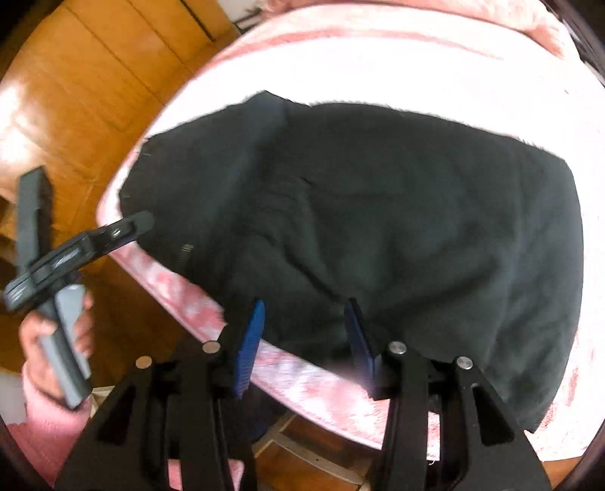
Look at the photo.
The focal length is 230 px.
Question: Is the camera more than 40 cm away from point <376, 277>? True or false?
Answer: False

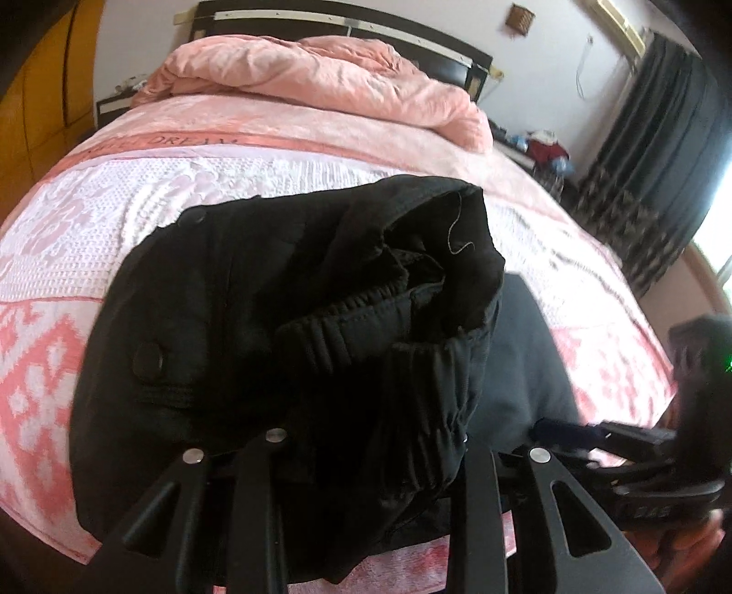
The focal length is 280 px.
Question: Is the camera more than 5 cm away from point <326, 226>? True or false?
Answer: True

